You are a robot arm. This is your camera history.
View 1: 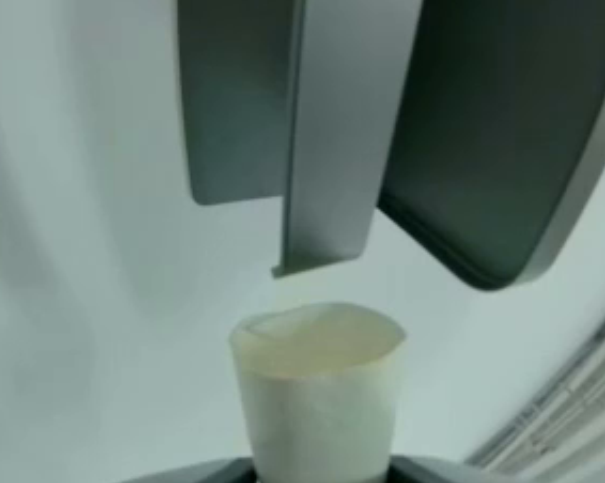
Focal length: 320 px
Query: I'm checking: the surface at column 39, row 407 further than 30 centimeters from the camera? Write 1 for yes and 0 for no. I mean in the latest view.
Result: 0
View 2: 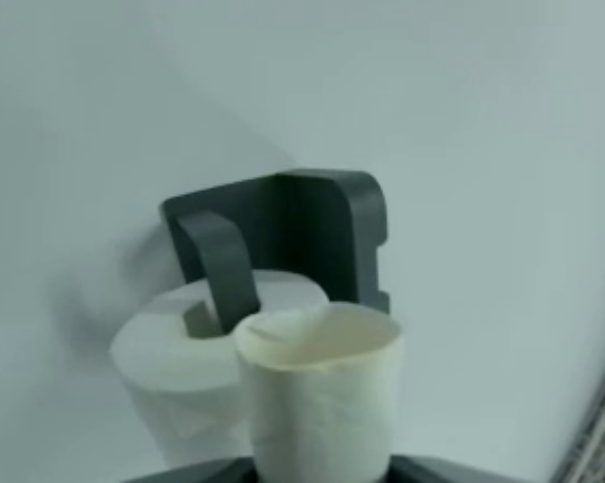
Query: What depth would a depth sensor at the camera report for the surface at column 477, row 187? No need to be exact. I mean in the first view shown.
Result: 10 centimeters
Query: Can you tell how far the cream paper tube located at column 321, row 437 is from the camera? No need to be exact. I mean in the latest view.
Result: 6 centimeters
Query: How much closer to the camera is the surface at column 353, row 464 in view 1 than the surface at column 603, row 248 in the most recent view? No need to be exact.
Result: 33 centimeters
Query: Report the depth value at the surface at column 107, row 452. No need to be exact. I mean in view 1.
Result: 17 centimeters
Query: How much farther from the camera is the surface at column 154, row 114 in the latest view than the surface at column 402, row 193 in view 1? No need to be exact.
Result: 4 centimeters
